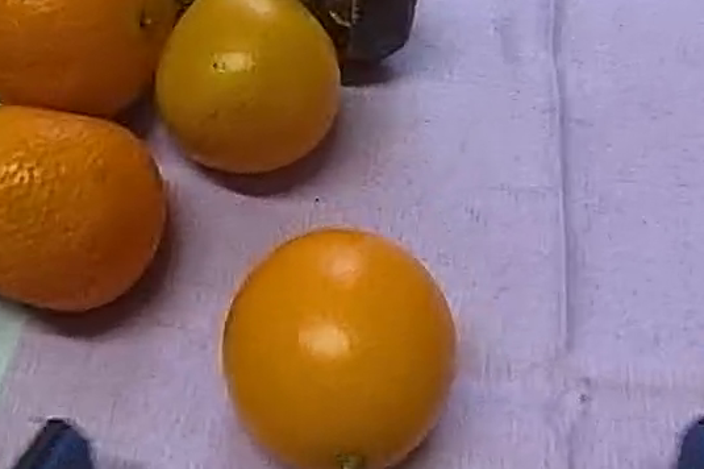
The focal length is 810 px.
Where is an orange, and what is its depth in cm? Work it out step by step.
Pixel: (334, 335)
Edge pixels: (272, 454), (407, 251)
Size in the image = √((407 - 272)² + (454 - 251)²) = 244 px
Real size ≈ 3.7 cm
Depth = focal length · real size / size in the image = 810 · 3.7 / 244 = 12.3 cm
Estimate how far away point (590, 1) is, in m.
0.207
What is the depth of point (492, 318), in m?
0.151
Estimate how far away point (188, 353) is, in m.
0.144
